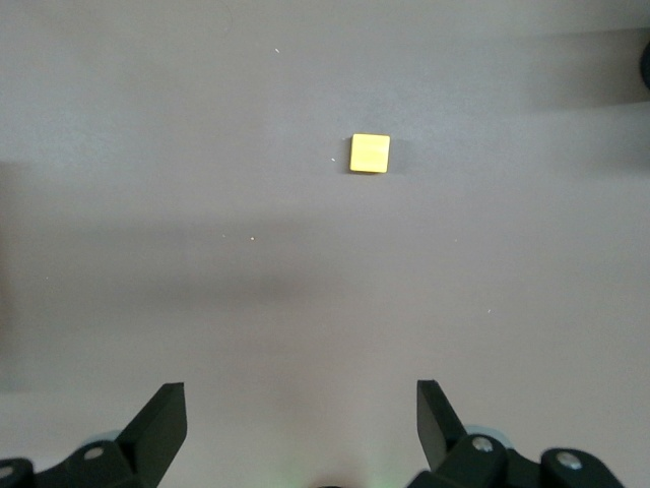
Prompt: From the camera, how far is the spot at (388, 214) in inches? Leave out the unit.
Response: 23.6

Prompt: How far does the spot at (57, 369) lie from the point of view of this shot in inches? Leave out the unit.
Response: 26.1

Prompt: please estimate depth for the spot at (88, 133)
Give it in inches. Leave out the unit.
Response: 23.0

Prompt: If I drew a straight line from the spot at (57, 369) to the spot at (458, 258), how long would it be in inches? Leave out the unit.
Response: 27.3

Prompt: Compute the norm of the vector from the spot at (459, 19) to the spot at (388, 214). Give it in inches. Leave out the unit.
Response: 11.3

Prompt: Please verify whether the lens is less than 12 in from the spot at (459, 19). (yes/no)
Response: no

